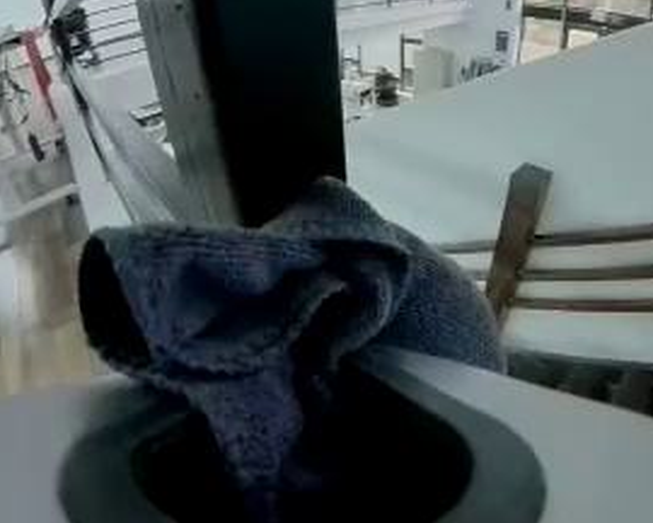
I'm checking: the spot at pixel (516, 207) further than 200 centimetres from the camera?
no

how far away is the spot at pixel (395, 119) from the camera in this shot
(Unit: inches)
roughly 76.8 inches

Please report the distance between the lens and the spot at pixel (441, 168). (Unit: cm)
roughly 187.6 centimetres

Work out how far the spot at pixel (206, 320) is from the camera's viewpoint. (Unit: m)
roughly 0.081 metres

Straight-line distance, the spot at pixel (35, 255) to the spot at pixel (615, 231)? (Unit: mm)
roughly 2258 millimetres

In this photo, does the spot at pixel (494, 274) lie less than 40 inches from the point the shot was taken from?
no

